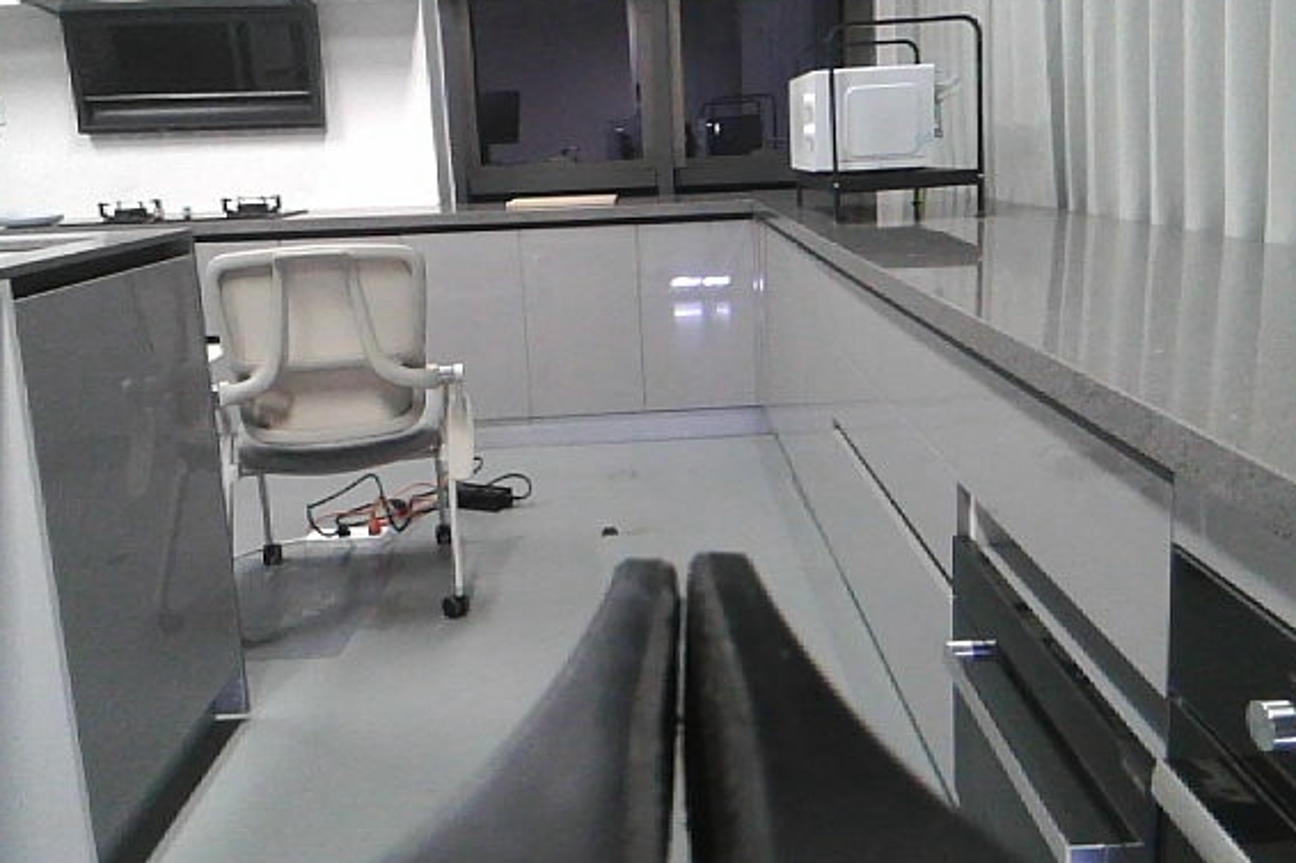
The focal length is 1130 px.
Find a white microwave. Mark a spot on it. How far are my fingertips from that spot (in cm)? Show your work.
Where the fingertips would meet: pixel (680, 636), depth ≈ 12.0 cm
White microwave: pixel (884, 120), depth ≈ 265.9 cm
Forward = object depth - fingertip depth = 265.9 - 12.0 = 253.9 cm
Right of the fingertips ≈ 48.4 cm
Down from the fingertips ≈ -57.9 cm
Distance = √(forward² + right² + down²) = √(253.9² + 48.4² + (-57.9)²) = 264.9 cm
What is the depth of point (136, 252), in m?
1.81
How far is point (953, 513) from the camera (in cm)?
148.8
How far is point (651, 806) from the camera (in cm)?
7.3
